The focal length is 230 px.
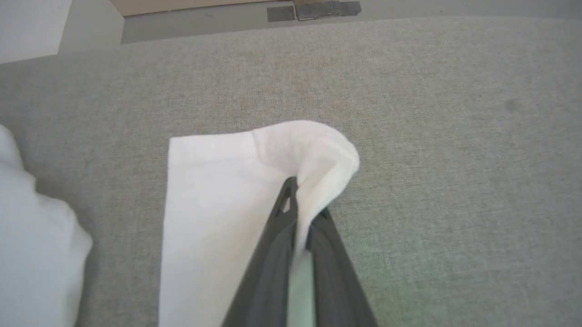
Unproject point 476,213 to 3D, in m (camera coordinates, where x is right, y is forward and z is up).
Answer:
(0.099, 0.117, -0.027)

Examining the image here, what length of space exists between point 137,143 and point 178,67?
0.199 feet

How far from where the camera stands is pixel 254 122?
13.7cm

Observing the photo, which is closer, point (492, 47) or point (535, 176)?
point (535, 176)

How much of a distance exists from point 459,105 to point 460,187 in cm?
5.5

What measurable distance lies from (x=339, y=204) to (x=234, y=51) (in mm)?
126

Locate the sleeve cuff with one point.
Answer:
[314, 149]

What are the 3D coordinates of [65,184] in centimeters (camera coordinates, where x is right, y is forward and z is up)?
(-12.9, 12.4, -1.2)

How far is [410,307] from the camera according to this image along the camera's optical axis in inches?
4.10

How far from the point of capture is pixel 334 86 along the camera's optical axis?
14.7cm

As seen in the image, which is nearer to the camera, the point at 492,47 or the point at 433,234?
the point at 433,234

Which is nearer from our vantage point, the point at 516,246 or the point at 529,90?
the point at 516,246

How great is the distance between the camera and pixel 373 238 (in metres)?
0.114

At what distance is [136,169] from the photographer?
127mm

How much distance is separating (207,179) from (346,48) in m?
0.129

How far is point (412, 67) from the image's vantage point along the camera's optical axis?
0.152 metres

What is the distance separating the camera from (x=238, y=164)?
122 mm

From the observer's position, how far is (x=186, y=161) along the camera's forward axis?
0.129m
